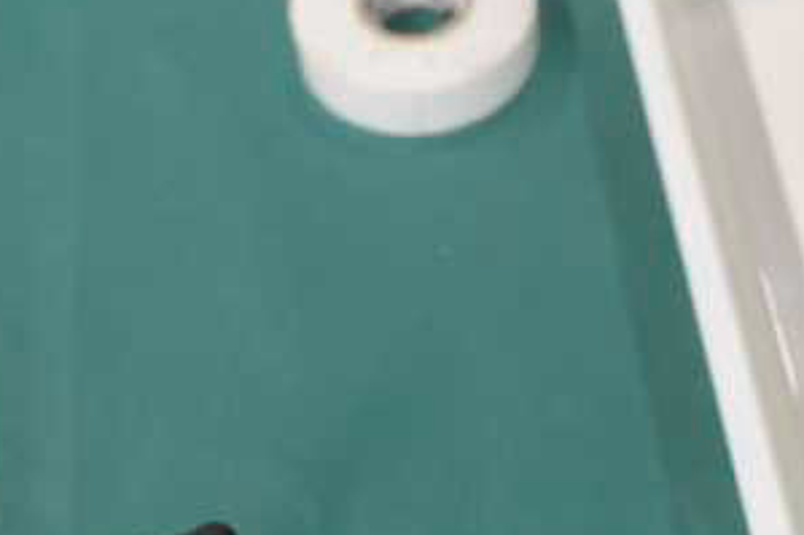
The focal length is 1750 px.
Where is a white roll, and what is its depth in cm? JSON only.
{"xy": [415, 4], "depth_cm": 54.6}
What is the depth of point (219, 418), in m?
0.47
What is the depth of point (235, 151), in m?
0.52
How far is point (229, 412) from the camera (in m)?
0.47
